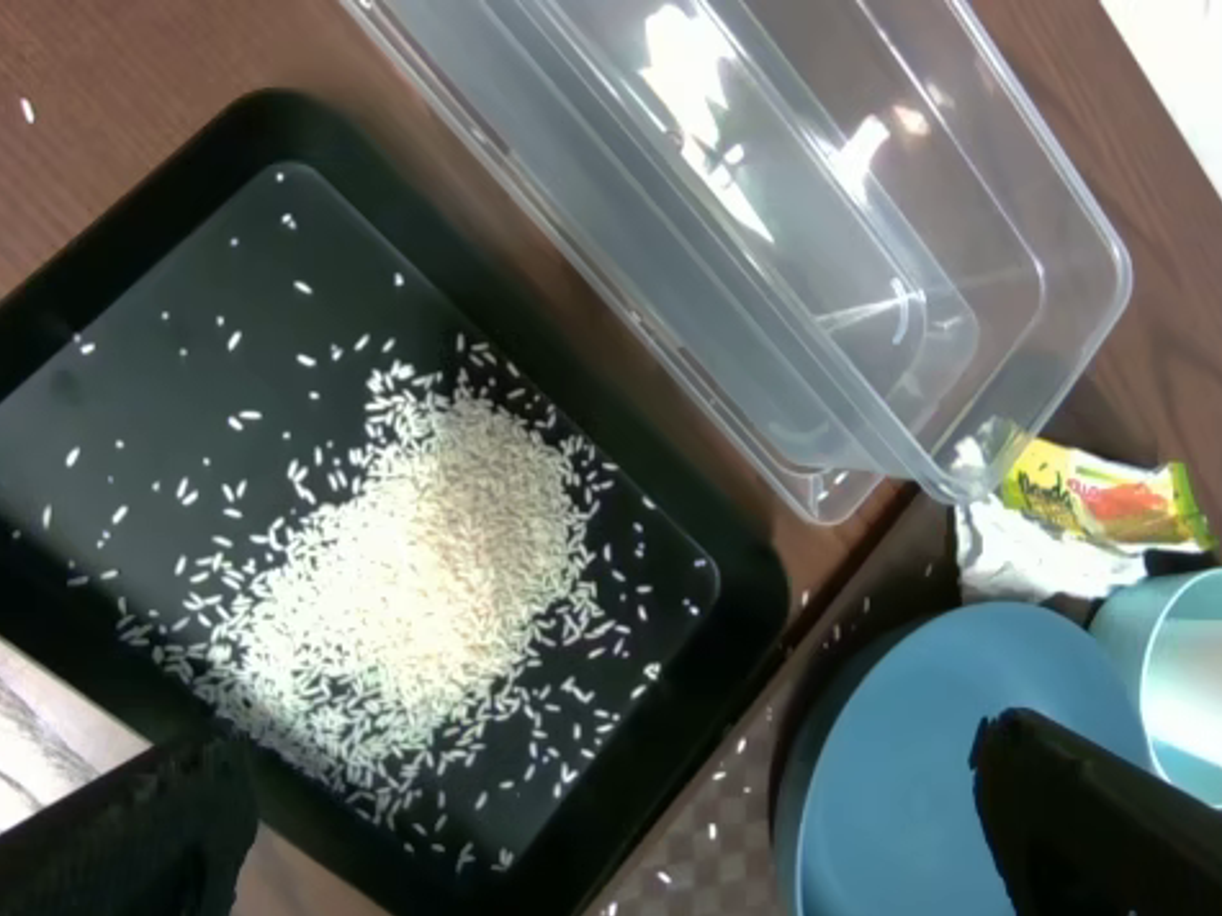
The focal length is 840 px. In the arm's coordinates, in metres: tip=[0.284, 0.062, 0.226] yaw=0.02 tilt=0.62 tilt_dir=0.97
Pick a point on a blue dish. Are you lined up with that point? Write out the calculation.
Blue dish: at (878, 837)
Going straight down, the gripper lands at: (365, 573)
Error right in the image ≈ 0.235 m
Error up in the image ≈ -0.130 m
Image right, in the arm's axes = (cos(yaw), sin(yaw)) = (cos(0.02), sin(0.02)) = (1.000, 0.020)
Image up, in the arm's axes = (-sin(yaw), cos(yaw)) = (-0.020, 1.000)
Move = error right × image right + error up × image up = 0.235 × (1.000, 0.020) + (-0.130) × (-0.020, 1.000) = (0.238, -0.125) m
Goal = tip + move = (0.284, 0.062) + (0.238, -0.125) = (0.522, -0.063) m
Distance to move = √(0.238² + (-0.125)²) = 0.269 m
Lined up (within 0.02 m)? 0.269 ≥ 0.02, so no
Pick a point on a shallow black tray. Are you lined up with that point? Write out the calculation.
Shallow black tray: at (273, 129)
Going straight down, the gripper lands at: (365, 573)
Error right in the image ≈ -0.036 m
Error up in the image ≈ 0.157 m
Image right, in the arm's axes = (cos(yaw), sin(yaw)) = (cos(0.02), sin(0.02)) = (1.000, 0.020)
Image up, in the arm's axes = (-sin(yaw), cos(yaw)) = (-0.020, 1.000)
Move = error right × image right + error up × image up = -0.036 × (1.000, 0.020) + 0.157 × (-0.020, 1.000) = (-0.039, 0.156) m
Goal = tip + move = (0.284, 0.062) + (-0.039, 0.156) = (0.245, 0.218) m
Distance to move = √((-0.039)² + 0.156²) = 0.161 m
Lined up (within 0.02 m)? 0.161 ≥ 0.02, so no
